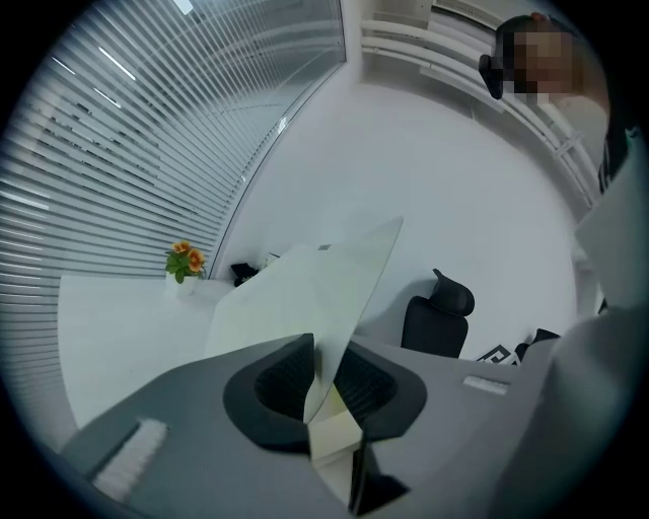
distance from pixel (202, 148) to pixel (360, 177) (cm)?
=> 75.0
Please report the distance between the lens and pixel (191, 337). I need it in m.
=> 0.231
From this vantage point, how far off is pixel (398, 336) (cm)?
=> 69.3
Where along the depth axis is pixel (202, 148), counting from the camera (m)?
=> 0.343
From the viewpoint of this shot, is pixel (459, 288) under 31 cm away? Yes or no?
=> no
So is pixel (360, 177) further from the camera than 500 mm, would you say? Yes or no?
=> yes
